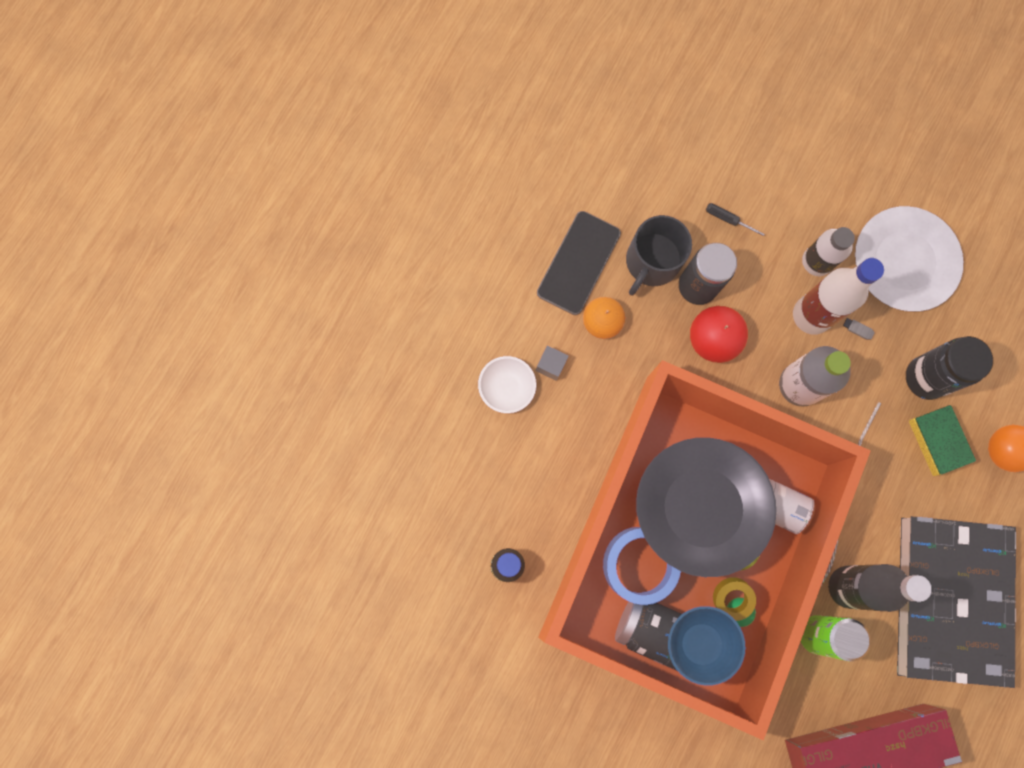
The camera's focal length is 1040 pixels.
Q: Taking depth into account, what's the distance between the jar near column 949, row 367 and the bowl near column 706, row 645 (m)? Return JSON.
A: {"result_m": 0.49}
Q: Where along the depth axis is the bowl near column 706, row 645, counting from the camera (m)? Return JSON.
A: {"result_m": 1.36}
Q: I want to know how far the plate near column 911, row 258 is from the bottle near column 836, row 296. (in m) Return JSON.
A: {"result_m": 0.25}
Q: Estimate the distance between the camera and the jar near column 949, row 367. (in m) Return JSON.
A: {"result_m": 1.39}
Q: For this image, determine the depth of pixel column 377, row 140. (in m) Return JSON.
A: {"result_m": 1.56}
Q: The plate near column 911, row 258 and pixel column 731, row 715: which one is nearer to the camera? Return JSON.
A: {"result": "pixel column 731, row 715"}
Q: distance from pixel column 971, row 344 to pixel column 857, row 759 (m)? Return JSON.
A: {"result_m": 0.57}
